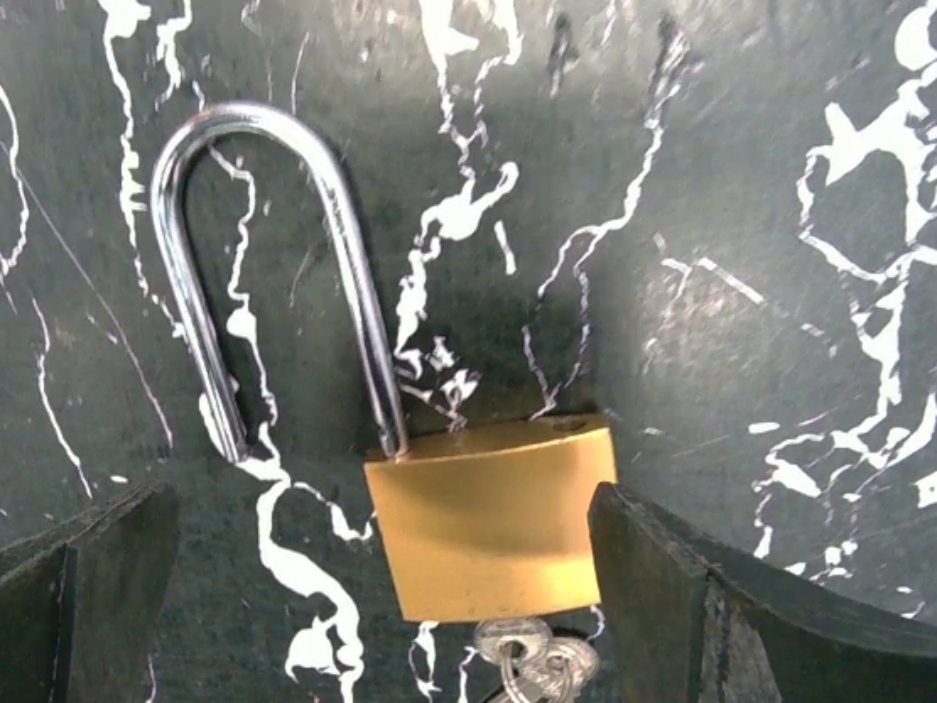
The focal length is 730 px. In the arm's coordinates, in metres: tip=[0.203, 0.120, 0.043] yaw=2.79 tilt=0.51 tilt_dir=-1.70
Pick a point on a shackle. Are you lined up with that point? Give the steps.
Shackle: pixel (237, 117)
Spot straight below the gripper: (395, 456)
Error right in the image: about -0.034 m
Error up in the image: about 0.073 m
Image right, in the arm's axes = (cos(yaw), sin(yaw)) = (cos(2.79), sin(2.79)) = (-0.939, 0.344)
Image up, in the arm's axes = (-sin(yaw), cos(yaw)) = (-0.344, -0.939)
Move = error right * image right + error up * image up = -0.034 * (-0.939, 0.344) + 0.073 * (-0.344, -0.939) = (0.007, -0.080) m
Target = tip + move = (0.203, 0.120) + (0.007, -0.080) = (0.210, 0.040) m
Distance to move = sqrt(0.007^2 + (-0.080)^2) = 0.080 m
Lined up (within 0.02 m)? 0.080 >= 0.02, so no
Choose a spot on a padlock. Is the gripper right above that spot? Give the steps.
Padlock: pixel (480, 494)
Spot straight below the gripper: (395, 456)
Error right in the image: about 0.019 m
Error up in the image: about -0.007 m
Image right, in the arm's axes = (cos(yaw), sin(yaw)) = (cos(2.79), sin(2.79)) = (-0.939, 0.344)
Image up, in the arm's axes = (-sin(yaw), cos(yaw)) = (-0.344, -0.939)
Move = error right * image right + error up * image up = 0.019 * (-0.939, 0.344) + (-0.007) * (-0.344, -0.939) = (-0.015, 0.013) m
Target = tip + move = (0.203, 0.120) + (-0.015, 0.013) = (0.188, 0.133) m
Distance to move = sqrt((-0.015)^2 + 0.013^2) = 0.01985 m
Lined up (within 0.02 m)? 0.01985 < 0.02, so yes
